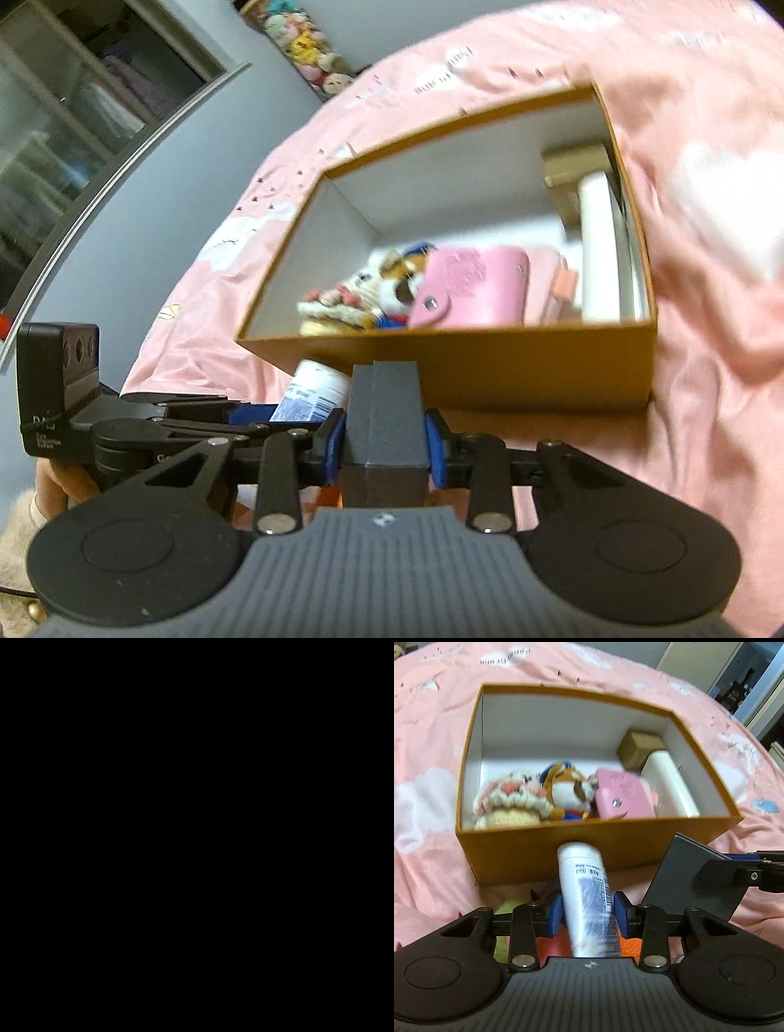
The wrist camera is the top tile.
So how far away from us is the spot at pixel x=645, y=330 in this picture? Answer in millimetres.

117 mm

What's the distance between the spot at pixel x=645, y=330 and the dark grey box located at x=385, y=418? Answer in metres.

0.105 m

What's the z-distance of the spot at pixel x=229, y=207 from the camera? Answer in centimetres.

155.2 cm

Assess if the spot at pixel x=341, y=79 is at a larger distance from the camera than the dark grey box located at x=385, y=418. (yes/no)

yes

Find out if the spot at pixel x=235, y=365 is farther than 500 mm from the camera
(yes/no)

no

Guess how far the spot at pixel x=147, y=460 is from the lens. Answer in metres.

0.141 m

